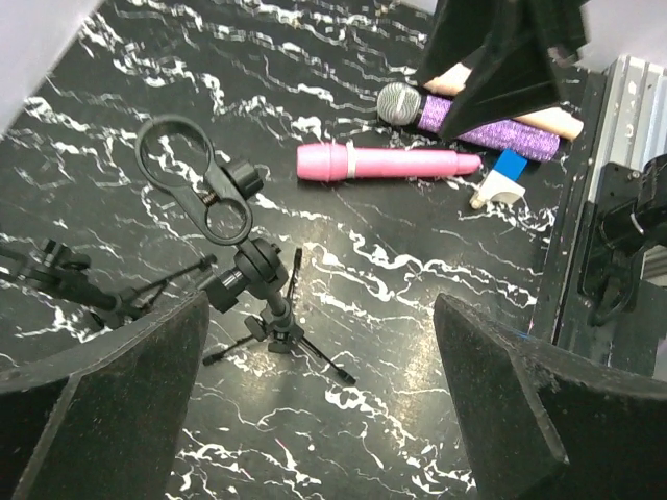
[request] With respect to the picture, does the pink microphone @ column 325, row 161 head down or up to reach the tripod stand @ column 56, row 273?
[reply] Down
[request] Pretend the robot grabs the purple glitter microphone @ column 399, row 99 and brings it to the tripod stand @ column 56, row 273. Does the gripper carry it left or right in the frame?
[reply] Left
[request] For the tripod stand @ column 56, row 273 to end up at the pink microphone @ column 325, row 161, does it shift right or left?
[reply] Right
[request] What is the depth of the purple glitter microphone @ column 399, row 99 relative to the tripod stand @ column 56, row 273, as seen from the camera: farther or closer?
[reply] Farther
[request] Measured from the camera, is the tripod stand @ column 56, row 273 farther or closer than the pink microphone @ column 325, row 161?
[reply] Closer
